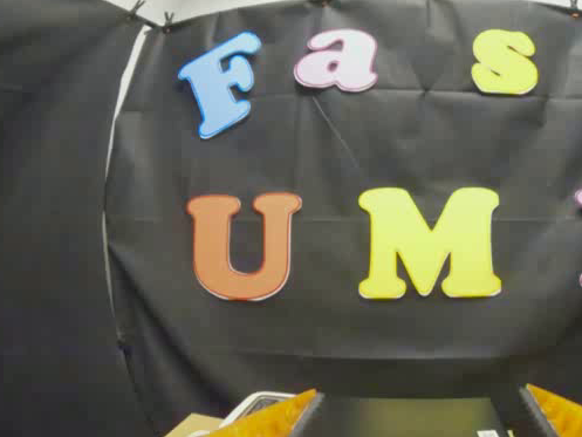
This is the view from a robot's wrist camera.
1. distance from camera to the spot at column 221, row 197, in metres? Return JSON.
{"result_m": 1.049}
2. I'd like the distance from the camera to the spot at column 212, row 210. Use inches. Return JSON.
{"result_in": 41.4}
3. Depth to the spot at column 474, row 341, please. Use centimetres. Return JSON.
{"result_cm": 79.1}
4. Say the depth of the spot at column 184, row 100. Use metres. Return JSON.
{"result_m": 1.149}
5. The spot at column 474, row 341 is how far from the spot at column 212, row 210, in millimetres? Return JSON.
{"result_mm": 801}
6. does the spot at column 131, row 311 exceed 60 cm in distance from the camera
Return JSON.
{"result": true}
